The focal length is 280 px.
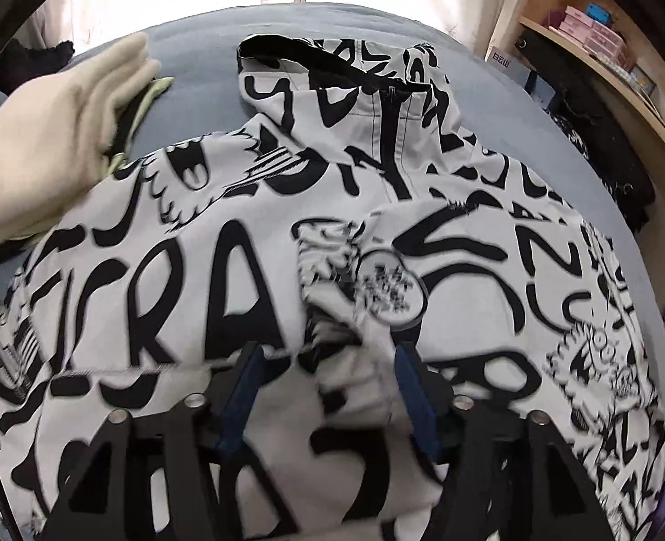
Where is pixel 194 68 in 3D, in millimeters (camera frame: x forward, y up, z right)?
(292, 304, -203)

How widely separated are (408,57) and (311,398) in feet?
0.997

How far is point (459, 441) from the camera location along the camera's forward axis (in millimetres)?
61

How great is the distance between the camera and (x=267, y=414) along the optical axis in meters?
0.126

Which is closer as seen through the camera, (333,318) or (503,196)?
(333,318)

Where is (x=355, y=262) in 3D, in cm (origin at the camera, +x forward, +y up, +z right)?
(16.1, 0.5, 1.3)

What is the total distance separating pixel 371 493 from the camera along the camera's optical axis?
0.107 meters

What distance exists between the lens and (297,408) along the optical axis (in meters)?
0.129

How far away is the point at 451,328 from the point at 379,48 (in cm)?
41.6

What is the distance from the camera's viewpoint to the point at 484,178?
0.247 metres

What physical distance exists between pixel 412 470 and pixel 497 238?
18.2 cm

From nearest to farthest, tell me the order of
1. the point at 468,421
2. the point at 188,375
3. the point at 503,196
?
1. the point at 468,421
2. the point at 188,375
3. the point at 503,196

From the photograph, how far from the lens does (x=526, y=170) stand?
25.9cm

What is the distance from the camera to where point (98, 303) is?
0.419 feet

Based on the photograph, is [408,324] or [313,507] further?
[408,324]

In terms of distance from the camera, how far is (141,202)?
0.532 feet

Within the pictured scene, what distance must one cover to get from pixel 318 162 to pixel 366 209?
54 millimetres

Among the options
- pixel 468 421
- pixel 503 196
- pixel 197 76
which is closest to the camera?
pixel 468 421

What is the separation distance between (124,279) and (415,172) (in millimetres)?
239

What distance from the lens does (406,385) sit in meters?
0.097

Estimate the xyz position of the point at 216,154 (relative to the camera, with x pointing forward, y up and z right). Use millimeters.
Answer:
(185, 89, -87)

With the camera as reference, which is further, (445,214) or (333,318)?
(445,214)

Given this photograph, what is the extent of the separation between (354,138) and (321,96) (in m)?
0.055
